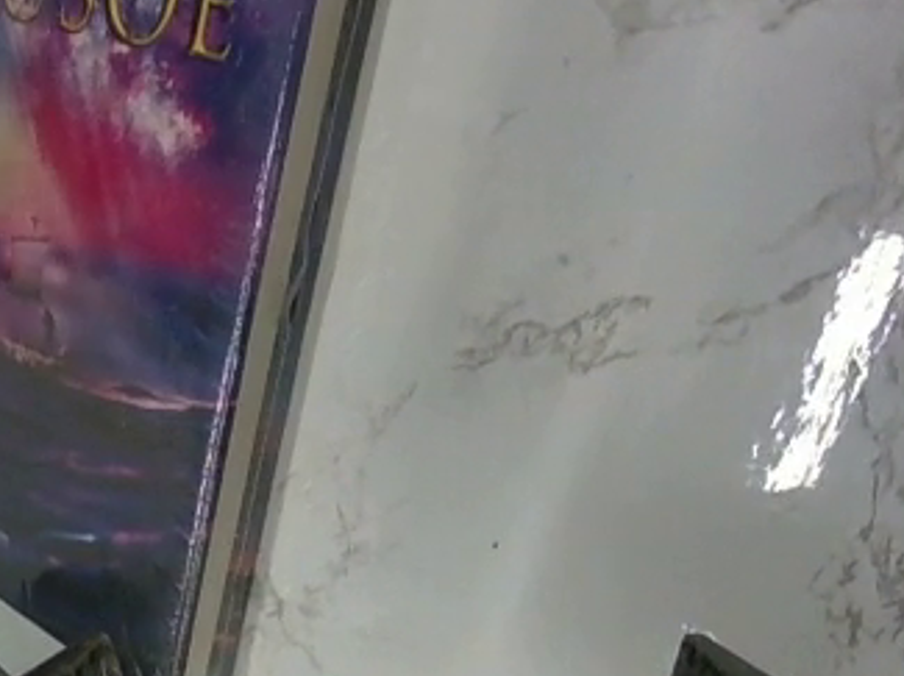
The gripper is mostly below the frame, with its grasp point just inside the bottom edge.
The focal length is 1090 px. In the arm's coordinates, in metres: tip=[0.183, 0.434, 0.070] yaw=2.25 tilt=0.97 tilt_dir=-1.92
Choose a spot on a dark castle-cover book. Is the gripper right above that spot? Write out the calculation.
Dark castle-cover book: at (123, 34)
Where the gripper would land: (593, 594)
Error right in the picture ~ -0.095 m
Error up in the picture ~ 0.111 m
Picture right, in the arm's axes = (cos(yaw), sin(yaw)) = (cos(2.25), sin(2.25)) = (-0.628, 0.778)
Picture up, in the arm's axes = (-sin(yaw), cos(yaw)) = (-0.778, -0.628)
Move = error right * picture right + error up * picture up = -0.095 * (-0.628, 0.778) + 0.111 * (-0.778, -0.628) = (-0.027, -0.144) m
Target = tip + move = (0.183, 0.434) + (-0.027, -0.144) = (0.156, 0.290) m
Distance to move = sqrt((-0.027)**2 + (-0.144)**2) = 0.147 m
Lined up (within 0.02 m)? 0.147 >= 0.02, so no
